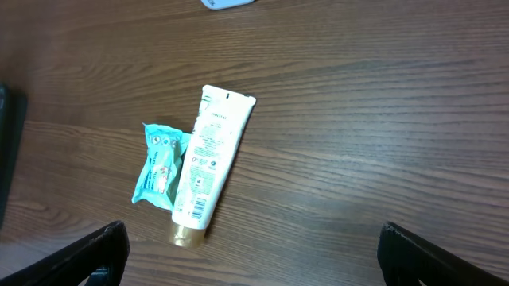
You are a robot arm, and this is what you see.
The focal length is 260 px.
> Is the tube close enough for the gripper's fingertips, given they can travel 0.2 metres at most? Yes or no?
no
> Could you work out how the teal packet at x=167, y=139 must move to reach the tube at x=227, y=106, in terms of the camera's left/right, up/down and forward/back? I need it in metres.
right: 0.089 metres, up: 0.045 metres and back: 0.021 metres
